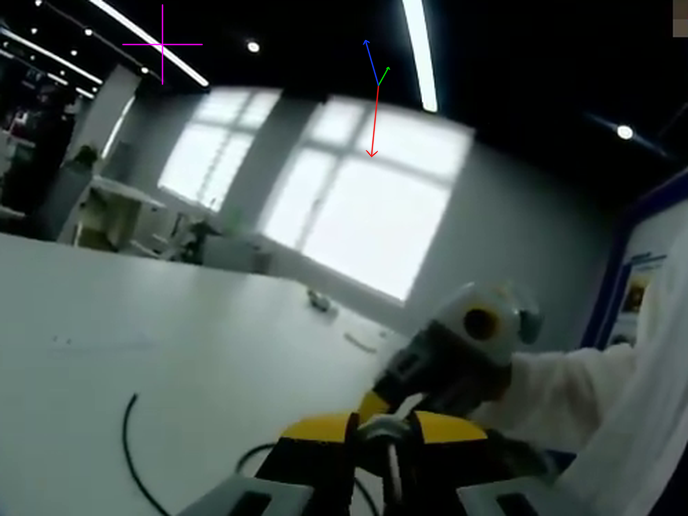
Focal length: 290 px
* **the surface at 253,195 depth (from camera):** 2.99 m
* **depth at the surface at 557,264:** 1.94 m
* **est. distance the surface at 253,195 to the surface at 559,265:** 3.02 m
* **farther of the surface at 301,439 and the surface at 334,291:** the surface at 334,291
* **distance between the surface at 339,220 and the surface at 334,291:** 0.65 m
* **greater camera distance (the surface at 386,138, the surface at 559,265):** the surface at 386,138
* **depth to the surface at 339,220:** 2.65 m
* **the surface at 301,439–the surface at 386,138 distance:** 2.81 m
